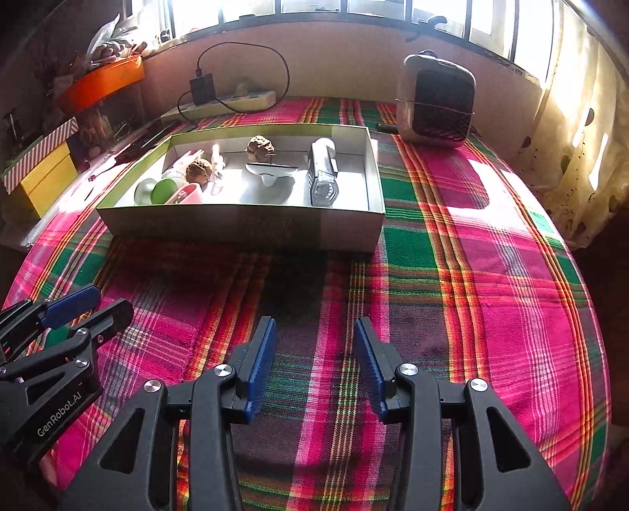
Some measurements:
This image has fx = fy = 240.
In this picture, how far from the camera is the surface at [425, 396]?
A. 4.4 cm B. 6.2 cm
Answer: B. 6.2 cm
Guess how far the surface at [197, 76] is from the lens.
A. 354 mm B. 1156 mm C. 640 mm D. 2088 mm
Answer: A. 354 mm
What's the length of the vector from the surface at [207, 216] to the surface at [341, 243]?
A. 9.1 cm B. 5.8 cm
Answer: A. 9.1 cm
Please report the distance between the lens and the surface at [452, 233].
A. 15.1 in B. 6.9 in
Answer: B. 6.9 in
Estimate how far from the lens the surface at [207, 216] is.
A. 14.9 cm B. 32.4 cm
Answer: A. 14.9 cm
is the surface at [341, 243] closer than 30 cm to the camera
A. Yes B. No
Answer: A. Yes
